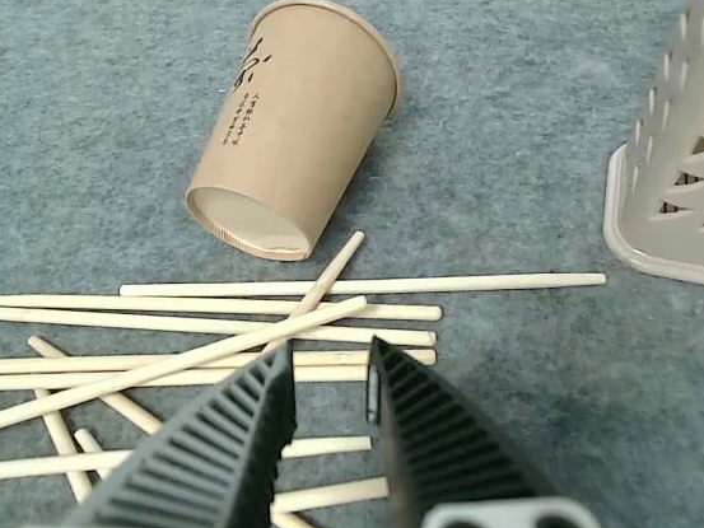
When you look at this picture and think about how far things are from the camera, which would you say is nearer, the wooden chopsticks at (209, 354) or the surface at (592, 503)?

the surface at (592, 503)

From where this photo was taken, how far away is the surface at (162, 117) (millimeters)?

approximately 292 mm

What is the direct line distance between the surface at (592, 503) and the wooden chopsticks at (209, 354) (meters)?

approximately 0.134 m

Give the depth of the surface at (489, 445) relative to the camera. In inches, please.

approximately 3.6 in

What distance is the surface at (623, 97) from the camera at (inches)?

approximately 10.3 in

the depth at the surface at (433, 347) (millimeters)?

approximately 206 mm

